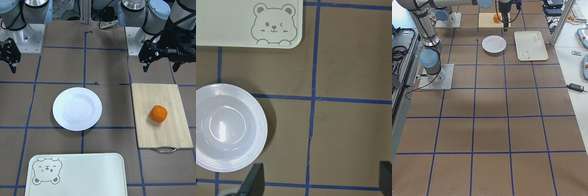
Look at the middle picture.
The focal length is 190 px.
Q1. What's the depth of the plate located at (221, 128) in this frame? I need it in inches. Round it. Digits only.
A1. 20

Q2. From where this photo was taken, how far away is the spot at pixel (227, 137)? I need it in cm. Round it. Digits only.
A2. 51

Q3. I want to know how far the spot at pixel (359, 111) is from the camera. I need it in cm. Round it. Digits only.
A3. 49

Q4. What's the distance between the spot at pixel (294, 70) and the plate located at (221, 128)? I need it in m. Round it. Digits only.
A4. 0.24

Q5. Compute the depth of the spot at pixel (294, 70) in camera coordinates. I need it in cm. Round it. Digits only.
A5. 49

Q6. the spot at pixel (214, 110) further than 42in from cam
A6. No

